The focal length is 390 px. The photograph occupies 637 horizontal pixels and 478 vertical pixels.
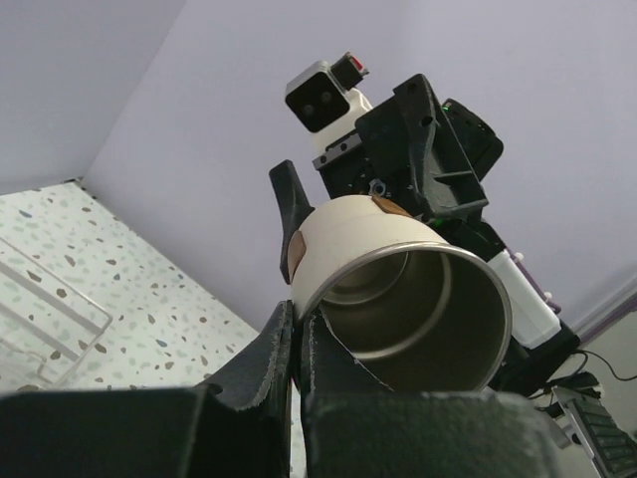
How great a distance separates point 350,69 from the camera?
0.303m

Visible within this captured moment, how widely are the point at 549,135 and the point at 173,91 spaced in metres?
0.747

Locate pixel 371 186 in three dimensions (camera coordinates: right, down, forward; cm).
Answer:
(3.7, -4.4, 30.6)

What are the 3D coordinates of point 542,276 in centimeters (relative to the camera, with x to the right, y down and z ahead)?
(44.6, 7.0, 78.8)

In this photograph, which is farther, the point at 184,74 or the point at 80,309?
the point at 184,74

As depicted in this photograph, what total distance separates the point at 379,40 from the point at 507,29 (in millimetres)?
222

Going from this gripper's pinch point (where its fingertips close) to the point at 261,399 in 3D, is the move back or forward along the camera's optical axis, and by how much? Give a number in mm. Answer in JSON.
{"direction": "back", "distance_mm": 86}

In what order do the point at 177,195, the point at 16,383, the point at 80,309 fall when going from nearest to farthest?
the point at 16,383 < the point at 80,309 < the point at 177,195

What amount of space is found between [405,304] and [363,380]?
106 millimetres

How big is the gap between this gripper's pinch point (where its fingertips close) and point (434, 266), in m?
0.061

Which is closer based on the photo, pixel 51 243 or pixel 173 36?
pixel 51 243

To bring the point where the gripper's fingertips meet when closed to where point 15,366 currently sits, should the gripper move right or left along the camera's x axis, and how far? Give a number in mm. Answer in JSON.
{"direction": "left", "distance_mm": 376}

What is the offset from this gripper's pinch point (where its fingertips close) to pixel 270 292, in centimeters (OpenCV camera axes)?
(-11.8, 9.1, 74.9)

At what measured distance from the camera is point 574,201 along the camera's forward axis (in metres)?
0.737

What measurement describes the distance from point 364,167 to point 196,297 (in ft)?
2.016

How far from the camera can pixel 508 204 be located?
2.487 ft

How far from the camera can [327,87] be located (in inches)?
11.86

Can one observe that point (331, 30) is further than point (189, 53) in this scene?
No

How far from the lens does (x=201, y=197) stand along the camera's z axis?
85.9cm

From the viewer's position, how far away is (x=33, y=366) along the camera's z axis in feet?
1.608

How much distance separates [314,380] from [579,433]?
825 mm

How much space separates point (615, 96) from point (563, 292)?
379mm

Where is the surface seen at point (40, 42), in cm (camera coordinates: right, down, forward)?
(-40.6, -28.5, 54.9)

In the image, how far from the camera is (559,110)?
0.696 m

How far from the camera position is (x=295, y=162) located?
0.803 m

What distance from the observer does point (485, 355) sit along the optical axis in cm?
14.4

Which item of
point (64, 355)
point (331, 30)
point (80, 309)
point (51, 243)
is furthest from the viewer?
point (331, 30)
